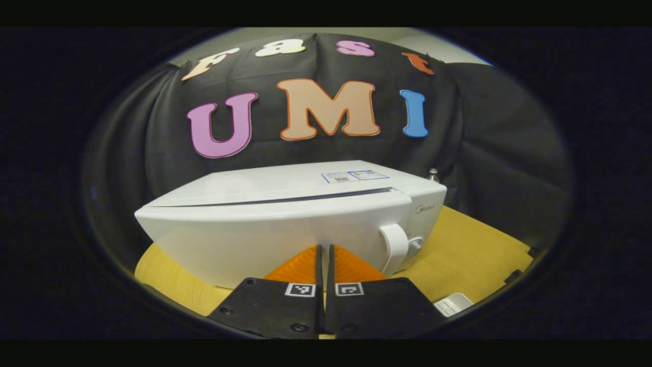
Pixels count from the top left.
Of the point at x=428, y=165 and the microwave door seen at x=275, y=232, the one farther from the camera is the point at x=428, y=165.
Relative to the camera, the point at x=233, y=140 sits at a depth of 47.8 centimetres.
Along the camera's viewing axis, the point at x=294, y=159 is 54.0 centimetres out.
The estimated depth of the point at x=419, y=120 from the camera is 54.8 centimetres.
The range from the camera to the point at x=409, y=89 is 49.3 centimetres.
As far as I can tell, the point at x=222, y=154 is 48.7 centimetres from the camera.
In camera coordinates, the point at x=228, y=167 has a depth of 51.0 centimetres.
